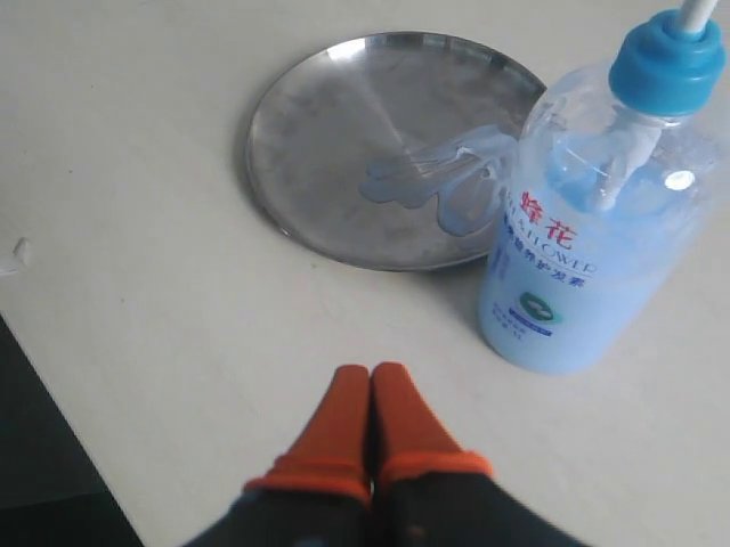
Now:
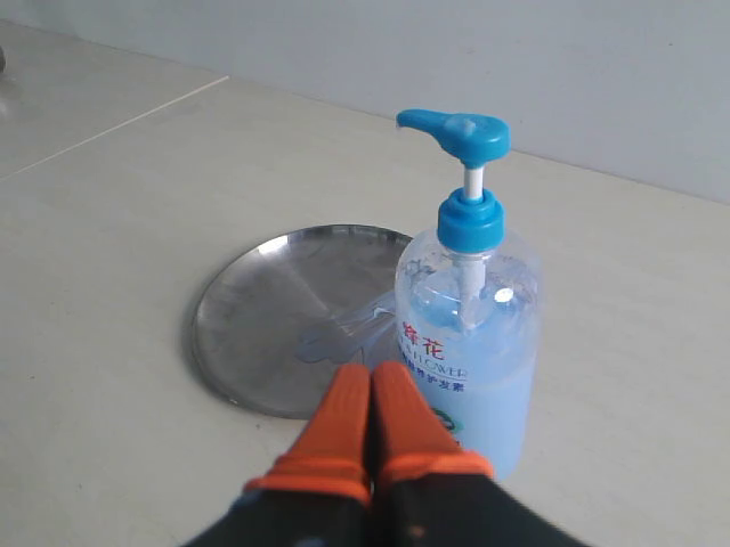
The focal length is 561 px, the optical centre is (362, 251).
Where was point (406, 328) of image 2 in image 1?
[527, 201]
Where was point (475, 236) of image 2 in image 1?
[671, 91]
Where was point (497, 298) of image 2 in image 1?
[669, 182]
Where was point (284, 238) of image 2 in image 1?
[361, 42]
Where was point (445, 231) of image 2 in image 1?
[626, 75]
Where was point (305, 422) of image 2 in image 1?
[364, 268]
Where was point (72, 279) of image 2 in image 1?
[113, 59]
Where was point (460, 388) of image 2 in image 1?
[578, 283]
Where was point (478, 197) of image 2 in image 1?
[697, 31]
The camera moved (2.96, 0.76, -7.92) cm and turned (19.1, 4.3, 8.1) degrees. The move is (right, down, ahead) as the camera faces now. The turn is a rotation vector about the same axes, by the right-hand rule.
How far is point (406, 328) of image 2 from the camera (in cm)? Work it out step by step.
Same point in image 1: (527, 201)
Lens distortion: small
With the camera's turn undone = (527, 201) rotated by (-19.1, -4.3, -8.1) degrees = (489, 369)
Parallax in x = 489 - 406 = 83 px
Pixels from centre = 489 - 362 = 127 px
Depth = (focal length · move right - pixels from centre · move ahead) / parallax = (561 · 2.96 - 127 · (-7.92)) / 83 = (1660.56 - (-1005.84)) / 83 = 2666.4 / 83 = 32.1 cm
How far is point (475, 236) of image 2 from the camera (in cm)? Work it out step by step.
Same point in image 1: (671, 91)
Lens distortion: small
With the camera's turn undone = (671, 91) rotated by (-19.1, -4.3, -8.1) degrees = (595, 248)
Parallax in x = 595 - 475 = 120 px
Pixels from centre = 595 - 362 = 233 px
Depth = (focal length · move right - pixels from centre · move ahead) / parallax = (561 · 2.96 - 233 · (-7.92)) / 120 = (1660.56 - (-1845.36)) / 120 = 3505.92 / 120 = 29.2 cm
